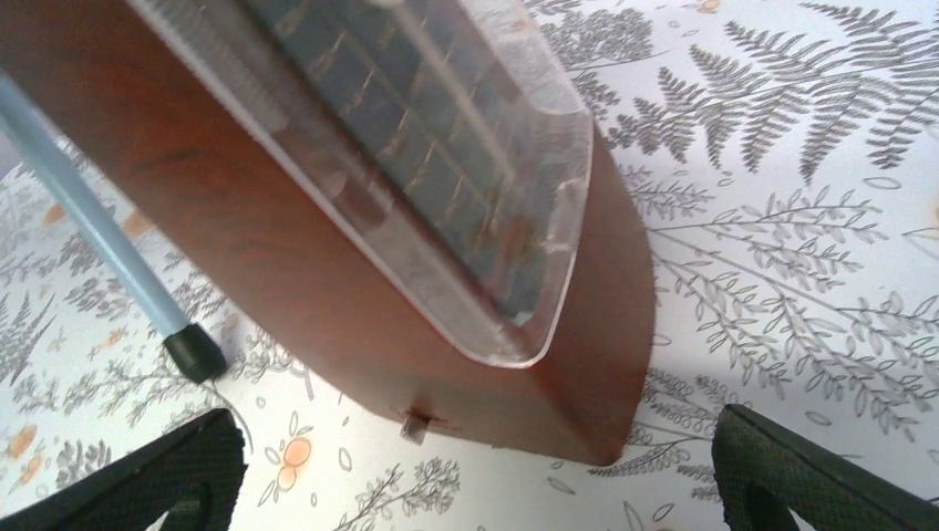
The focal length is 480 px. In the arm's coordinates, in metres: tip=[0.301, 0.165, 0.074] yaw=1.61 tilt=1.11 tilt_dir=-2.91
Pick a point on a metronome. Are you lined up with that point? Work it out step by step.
Metronome: pixel (350, 143)
Spot straight below the gripper: (560, 500)
Error right in the image ≈ 0.000 m
Error up in the image ≈ 0.028 m
Image right, in the arm's axes = (cos(yaw), sin(yaw)) = (cos(1.61), sin(1.61)) = (-0.039, 0.999)
Image up, in the arm's axes = (-sin(yaw), cos(yaw)) = (-0.999, -0.039)
Move = error right * image right + error up * image up = 0.000 * (-0.039, 0.999) + 0.028 * (-0.999, -0.039) = (-0.028, -0.001) m
Goal = tip + move = (0.301, 0.165) + (-0.028, -0.001) = (0.273, 0.164) m
Length of the move = sqrt((-0.028)^2 + (-0.001)^2) = 0.028 m
Lined up (within 0.02 m)? 0.028 >= 0.02, so no
